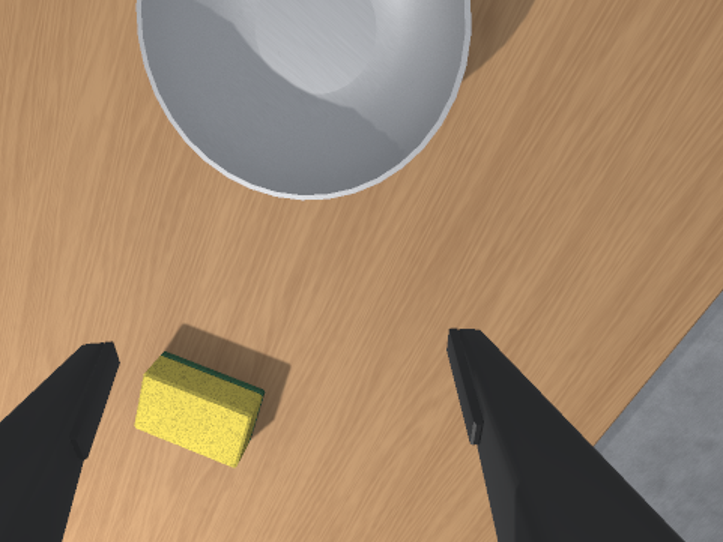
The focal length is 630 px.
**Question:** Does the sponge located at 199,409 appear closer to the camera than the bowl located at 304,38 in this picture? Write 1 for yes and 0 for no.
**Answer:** 0

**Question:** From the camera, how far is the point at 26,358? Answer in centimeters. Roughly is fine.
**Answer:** 53

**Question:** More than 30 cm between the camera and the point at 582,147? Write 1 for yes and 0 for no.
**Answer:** 1

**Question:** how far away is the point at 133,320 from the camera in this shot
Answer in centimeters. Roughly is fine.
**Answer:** 49

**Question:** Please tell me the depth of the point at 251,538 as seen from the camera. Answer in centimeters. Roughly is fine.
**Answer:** 57

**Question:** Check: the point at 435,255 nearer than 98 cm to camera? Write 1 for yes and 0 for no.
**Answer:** 1

